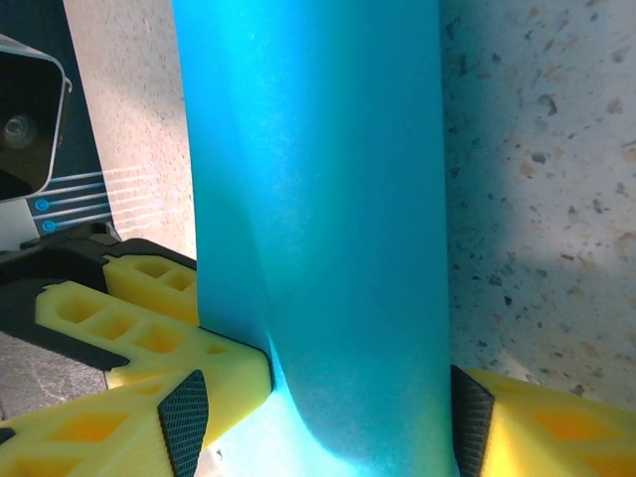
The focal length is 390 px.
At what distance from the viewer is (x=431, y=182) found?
3.15 inches

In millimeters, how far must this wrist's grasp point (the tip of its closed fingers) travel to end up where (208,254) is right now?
46

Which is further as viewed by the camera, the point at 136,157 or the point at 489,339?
the point at 136,157

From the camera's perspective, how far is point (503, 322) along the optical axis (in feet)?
0.324

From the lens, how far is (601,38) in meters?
0.068

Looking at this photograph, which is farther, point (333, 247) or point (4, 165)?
point (4, 165)

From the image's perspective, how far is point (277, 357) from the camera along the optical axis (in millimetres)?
97

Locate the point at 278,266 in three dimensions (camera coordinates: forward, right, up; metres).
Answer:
(0.087, -0.009, -0.005)

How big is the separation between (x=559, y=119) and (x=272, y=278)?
2.68 inches

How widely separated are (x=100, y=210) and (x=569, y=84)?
2.307 ft

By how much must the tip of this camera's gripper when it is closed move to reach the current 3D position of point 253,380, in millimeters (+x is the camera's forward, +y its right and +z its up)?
(6, -18, -1)

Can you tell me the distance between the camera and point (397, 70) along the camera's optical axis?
0.239ft

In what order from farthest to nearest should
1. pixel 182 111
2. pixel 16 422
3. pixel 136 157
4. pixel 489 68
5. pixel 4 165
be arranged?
1. pixel 136 157
2. pixel 182 111
3. pixel 4 165
4. pixel 489 68
5. pixel 16 422

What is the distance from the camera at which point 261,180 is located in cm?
8.2

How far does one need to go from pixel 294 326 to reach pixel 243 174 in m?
0.036

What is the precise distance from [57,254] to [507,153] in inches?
5.33

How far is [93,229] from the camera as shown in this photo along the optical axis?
6.39 inches

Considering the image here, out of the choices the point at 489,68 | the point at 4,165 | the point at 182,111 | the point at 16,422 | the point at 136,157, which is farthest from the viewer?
the point at 136,157

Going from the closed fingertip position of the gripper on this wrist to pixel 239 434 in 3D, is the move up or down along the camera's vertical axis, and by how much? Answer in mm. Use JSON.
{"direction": "down", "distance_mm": 24}

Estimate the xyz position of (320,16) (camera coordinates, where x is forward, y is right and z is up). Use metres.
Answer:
(0.069, 0.000, 0.040)

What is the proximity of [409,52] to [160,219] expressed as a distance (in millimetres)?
337

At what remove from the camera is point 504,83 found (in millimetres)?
83

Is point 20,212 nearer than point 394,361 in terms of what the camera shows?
No

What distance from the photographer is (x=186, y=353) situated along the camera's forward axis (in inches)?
3.79

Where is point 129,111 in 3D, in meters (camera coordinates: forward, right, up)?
(0.356, -0.175, 0.121)

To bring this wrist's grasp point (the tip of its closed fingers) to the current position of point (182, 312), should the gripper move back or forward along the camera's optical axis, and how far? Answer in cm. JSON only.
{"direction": "forward", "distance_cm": 2.5}

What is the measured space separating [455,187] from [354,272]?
40 millimetres
